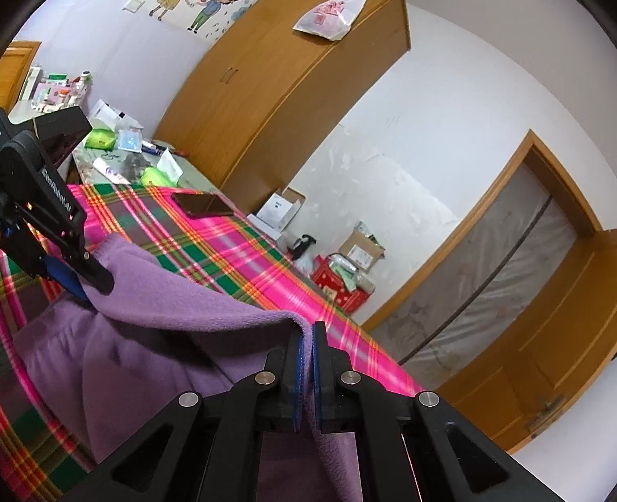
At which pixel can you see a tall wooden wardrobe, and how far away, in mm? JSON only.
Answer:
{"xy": [292, 87], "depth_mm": 940}

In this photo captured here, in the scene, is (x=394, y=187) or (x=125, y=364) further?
(x=394, y=187)

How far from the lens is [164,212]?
1.346 feet

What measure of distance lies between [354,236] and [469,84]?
4.301 ft

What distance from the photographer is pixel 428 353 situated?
1.582 meters

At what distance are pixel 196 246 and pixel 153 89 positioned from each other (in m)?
1.428

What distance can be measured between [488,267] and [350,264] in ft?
3.320

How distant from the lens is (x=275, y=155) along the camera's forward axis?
1267 millimetres

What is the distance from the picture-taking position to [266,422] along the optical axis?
5.9 cm

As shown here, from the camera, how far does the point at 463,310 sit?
1469mm

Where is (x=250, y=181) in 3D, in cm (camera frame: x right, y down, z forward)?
(-31.1, -37.4, 128.0)

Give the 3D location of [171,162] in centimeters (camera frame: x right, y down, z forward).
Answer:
(-40.7, -26.7, 63.0)

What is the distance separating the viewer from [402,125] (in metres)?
1.296

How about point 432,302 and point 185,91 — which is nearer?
point 185,91

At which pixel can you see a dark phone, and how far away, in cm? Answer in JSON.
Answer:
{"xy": [201, 206], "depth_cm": 51.2}

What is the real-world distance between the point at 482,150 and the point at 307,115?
1034 millimetres

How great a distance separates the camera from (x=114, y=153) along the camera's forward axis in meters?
0.647

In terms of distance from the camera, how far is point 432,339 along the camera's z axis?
156.8 cm

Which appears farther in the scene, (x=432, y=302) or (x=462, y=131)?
(x=432, y=302)

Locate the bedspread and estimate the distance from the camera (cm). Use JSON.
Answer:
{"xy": [240, 244], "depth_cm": 51.9}

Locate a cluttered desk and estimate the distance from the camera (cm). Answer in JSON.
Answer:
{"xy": [123, 155], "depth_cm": 67.7}
